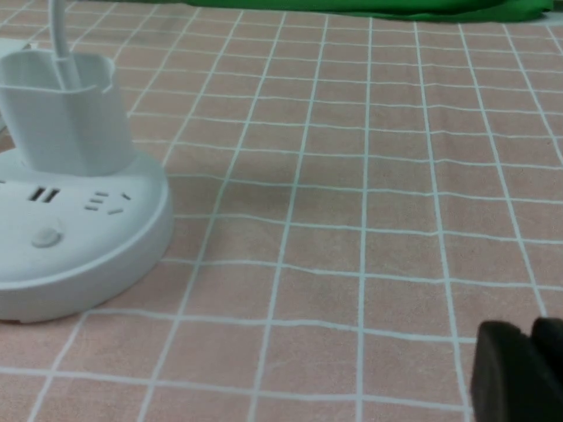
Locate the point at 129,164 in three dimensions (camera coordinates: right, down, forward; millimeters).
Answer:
(-93, -28, 339)

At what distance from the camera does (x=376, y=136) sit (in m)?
0.42

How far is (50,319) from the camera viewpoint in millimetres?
289

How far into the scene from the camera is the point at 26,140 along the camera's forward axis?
0.32 m

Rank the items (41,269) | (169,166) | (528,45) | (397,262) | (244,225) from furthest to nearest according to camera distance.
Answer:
(528,45)
(169,166)
(244,225)
(397,262)
(41,269)

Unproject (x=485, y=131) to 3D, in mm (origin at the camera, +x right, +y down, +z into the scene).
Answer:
(166, -65, 424)

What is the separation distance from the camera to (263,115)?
44.9 cm

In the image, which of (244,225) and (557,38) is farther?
(557,38)

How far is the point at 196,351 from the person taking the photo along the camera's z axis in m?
0.27

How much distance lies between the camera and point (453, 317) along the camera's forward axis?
0.926ft

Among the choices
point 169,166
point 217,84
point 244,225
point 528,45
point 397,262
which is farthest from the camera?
point 528,45

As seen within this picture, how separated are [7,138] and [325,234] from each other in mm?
261

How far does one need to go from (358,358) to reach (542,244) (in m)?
0.15

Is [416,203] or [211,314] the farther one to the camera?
[416,203]

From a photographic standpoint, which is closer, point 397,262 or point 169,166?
point 397,262

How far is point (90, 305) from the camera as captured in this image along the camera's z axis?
29.3cm

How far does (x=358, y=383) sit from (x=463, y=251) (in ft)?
0.38

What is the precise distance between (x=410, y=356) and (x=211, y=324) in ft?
0.34

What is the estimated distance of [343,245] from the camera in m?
0.33

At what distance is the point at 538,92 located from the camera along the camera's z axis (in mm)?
473

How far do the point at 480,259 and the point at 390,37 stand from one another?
33.7cm

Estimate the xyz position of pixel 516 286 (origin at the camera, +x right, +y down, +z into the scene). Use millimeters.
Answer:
(136, 44, 297)

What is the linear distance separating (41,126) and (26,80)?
0.03m
